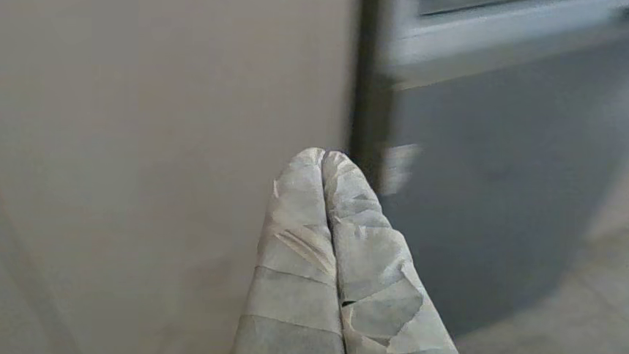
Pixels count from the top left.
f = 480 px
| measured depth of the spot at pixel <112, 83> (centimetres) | 52 |
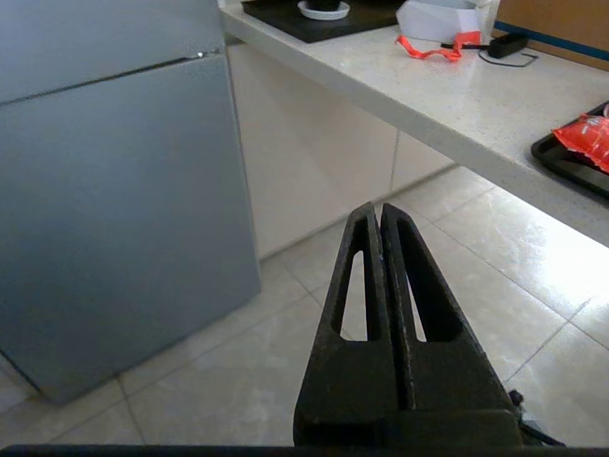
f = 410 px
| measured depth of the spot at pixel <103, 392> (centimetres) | 111 |
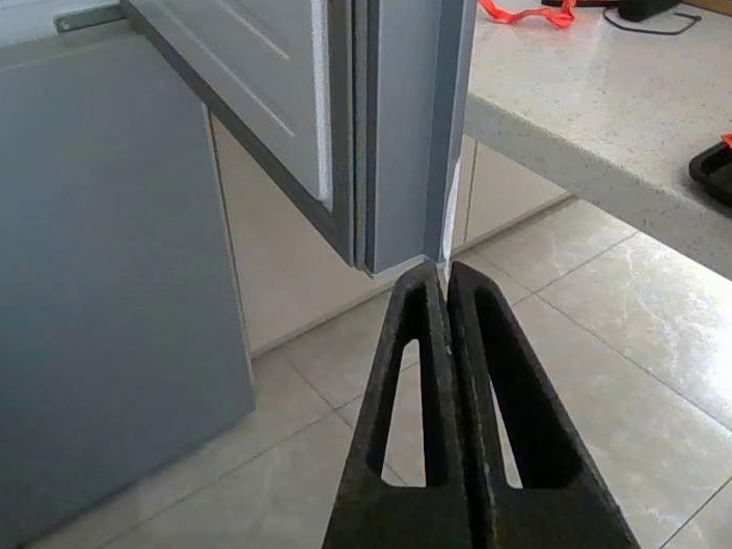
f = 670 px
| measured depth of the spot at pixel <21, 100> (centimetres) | 76 |
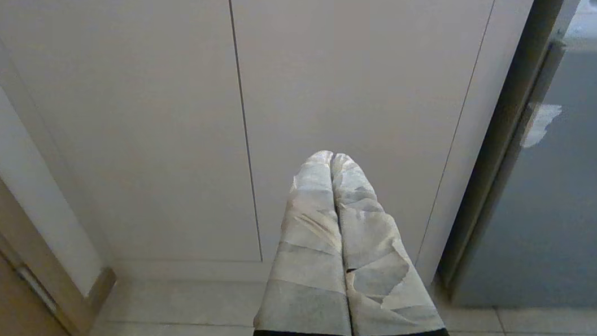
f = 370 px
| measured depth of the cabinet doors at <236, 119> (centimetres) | 91 |
